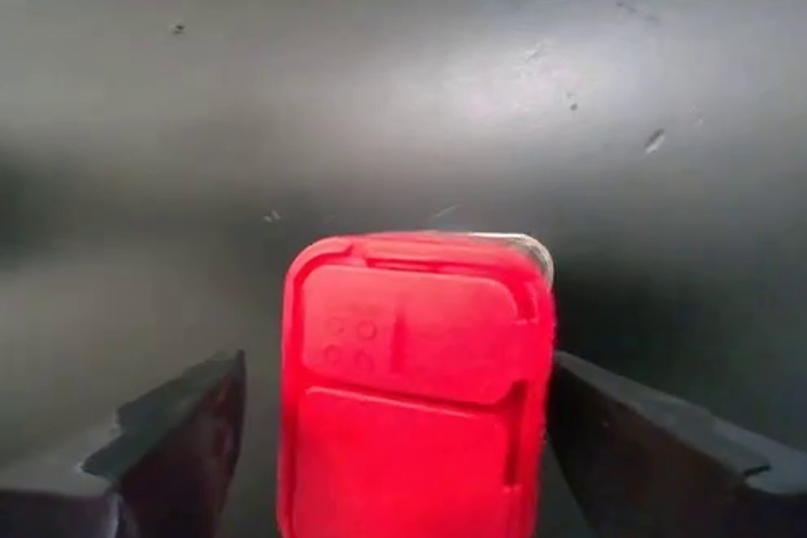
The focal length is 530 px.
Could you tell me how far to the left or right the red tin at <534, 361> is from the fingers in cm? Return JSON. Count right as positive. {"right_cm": 1.8}
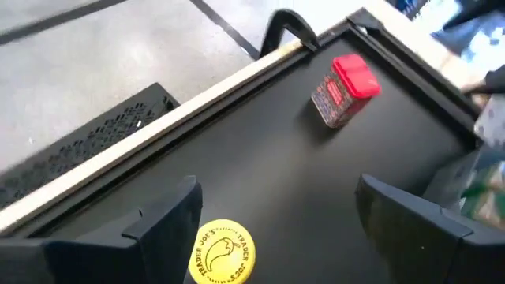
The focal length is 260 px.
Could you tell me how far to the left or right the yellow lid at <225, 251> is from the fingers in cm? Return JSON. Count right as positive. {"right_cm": -3.0}
